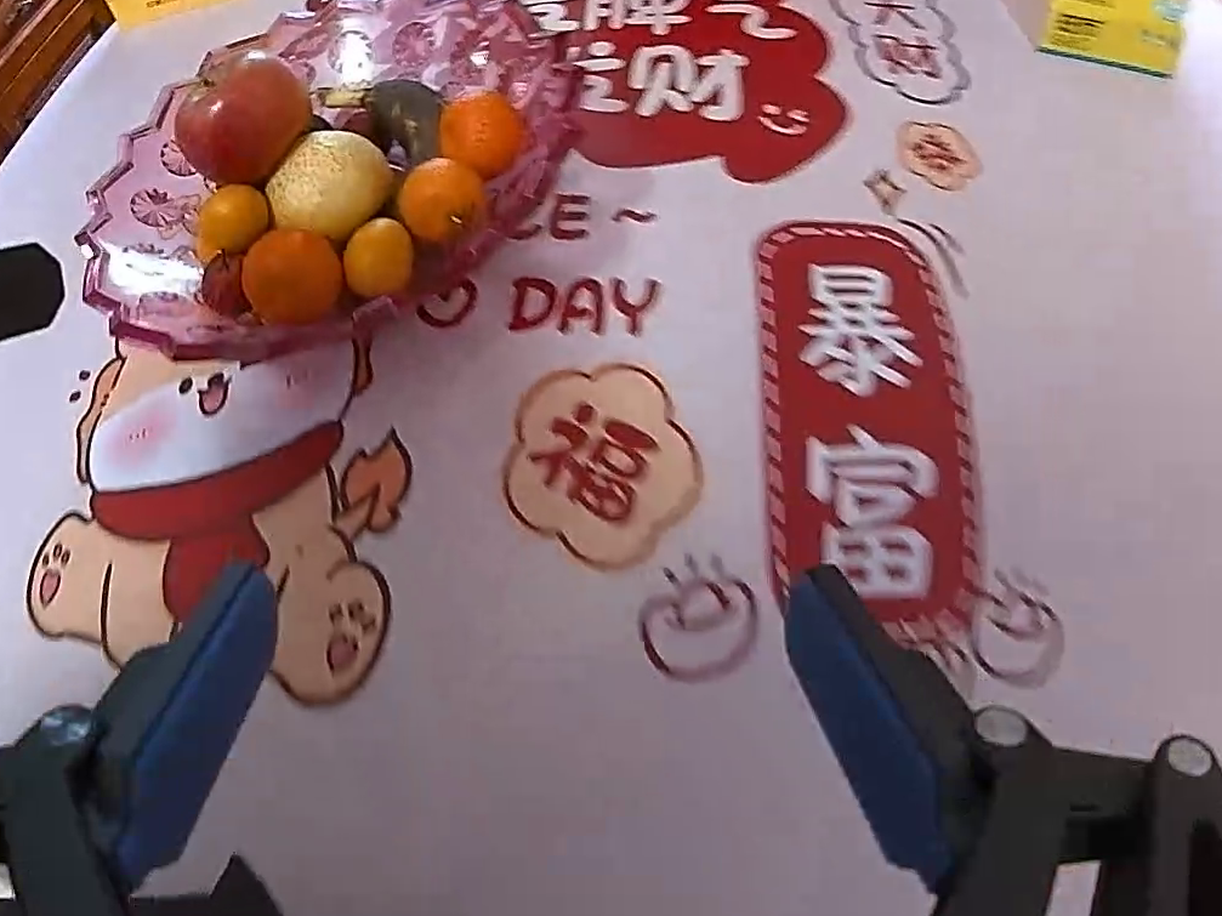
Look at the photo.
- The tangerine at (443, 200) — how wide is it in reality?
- 4.1 cm
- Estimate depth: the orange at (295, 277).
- 31.0 cm
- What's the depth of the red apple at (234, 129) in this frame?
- 30.6 cm
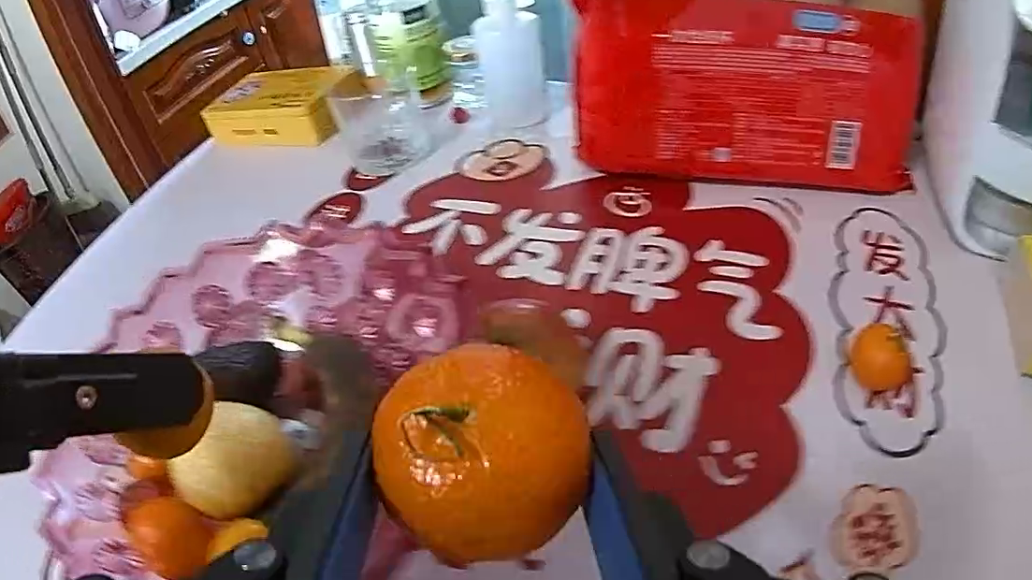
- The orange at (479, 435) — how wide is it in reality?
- 4.2 cm
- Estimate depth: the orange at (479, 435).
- 10.2 cm
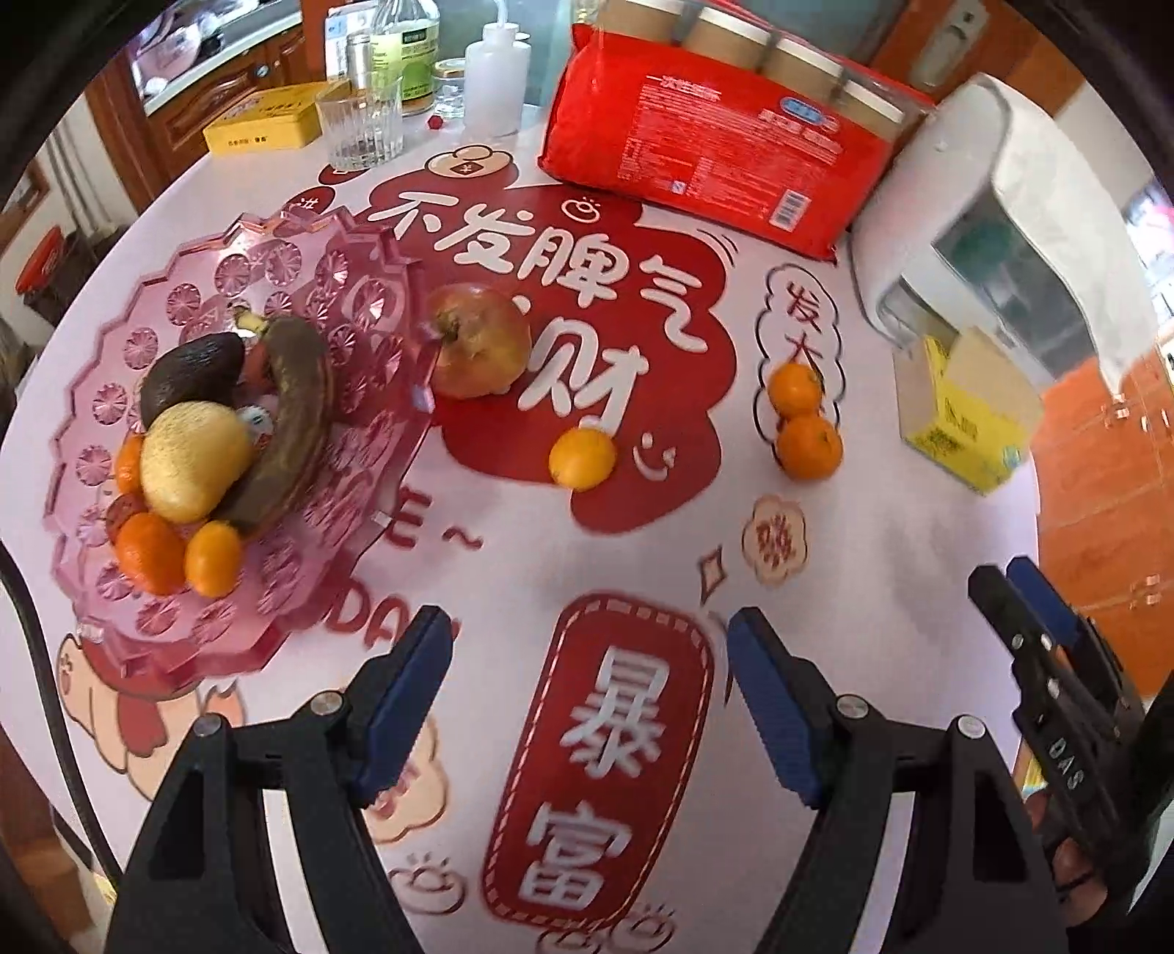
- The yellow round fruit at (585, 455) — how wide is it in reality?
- 3.3 cm
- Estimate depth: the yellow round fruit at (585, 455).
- 22.7 cm
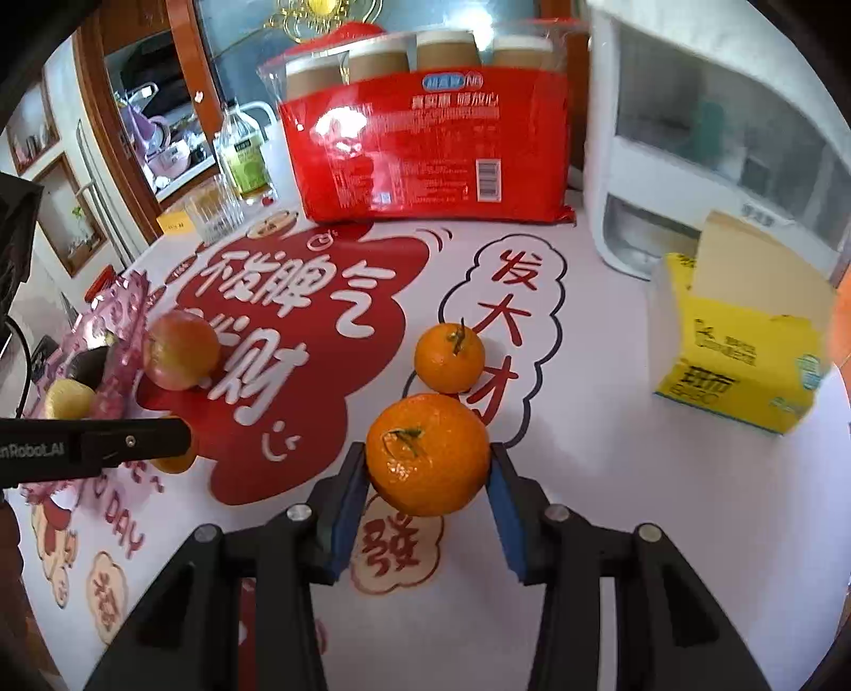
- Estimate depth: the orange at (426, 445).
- 10.2 cm
